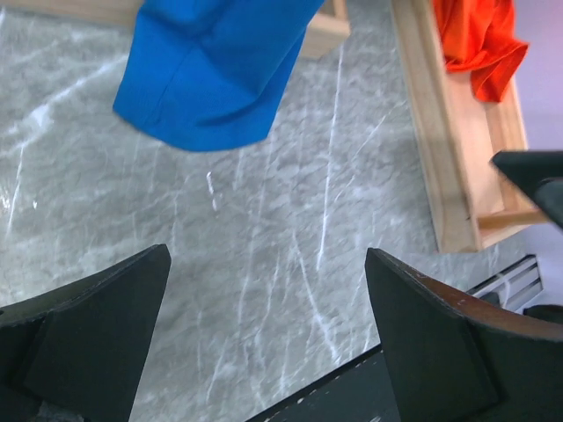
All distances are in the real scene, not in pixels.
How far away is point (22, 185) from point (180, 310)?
138mm

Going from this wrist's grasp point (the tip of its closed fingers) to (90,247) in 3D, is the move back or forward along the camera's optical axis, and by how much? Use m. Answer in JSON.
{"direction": "forward", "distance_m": 0.088}

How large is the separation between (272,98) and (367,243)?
0.637ft

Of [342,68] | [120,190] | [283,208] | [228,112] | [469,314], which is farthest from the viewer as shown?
[342,68]

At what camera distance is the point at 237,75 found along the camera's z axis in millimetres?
274

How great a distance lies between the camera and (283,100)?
1.142ft

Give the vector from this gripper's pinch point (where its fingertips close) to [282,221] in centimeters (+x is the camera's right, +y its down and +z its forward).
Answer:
(0.8, -0.9, 18.3)

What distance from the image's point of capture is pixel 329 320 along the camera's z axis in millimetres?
353

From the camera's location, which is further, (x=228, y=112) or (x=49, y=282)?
(x=228, y=112)

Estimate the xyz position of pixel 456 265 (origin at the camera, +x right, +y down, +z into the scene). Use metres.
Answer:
(0.256, 0.076, 0.499)

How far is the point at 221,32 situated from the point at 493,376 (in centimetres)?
25.6

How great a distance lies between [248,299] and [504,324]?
0.25 metres

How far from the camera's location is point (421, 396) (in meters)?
0.09

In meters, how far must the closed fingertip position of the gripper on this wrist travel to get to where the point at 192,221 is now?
0.15

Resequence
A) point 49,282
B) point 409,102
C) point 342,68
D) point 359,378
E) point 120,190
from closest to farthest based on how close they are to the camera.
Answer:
1. point 49,282
2. point 120,190
3. point 359,378
4. point 342,68
5. point 409,102

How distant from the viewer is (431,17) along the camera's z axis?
43.1 cm

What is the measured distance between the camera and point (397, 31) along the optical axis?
0.47 meters

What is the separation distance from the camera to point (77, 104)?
24.2 centimetres

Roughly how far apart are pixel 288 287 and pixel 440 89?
31.8 centimetres

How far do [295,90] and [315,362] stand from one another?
0.28 metres

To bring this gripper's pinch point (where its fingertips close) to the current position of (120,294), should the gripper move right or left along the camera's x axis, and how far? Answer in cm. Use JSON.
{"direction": "left", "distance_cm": 4.4}

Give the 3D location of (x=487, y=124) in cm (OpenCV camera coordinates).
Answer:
(36.1, -15.5, 59.3)

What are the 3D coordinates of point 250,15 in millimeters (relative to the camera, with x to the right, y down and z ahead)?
(-21, -137, 236)

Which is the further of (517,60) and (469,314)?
(517,60)

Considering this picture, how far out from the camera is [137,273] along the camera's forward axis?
0.386 ft

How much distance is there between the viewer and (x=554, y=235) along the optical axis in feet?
2.05

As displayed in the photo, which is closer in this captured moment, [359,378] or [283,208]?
[283,208]
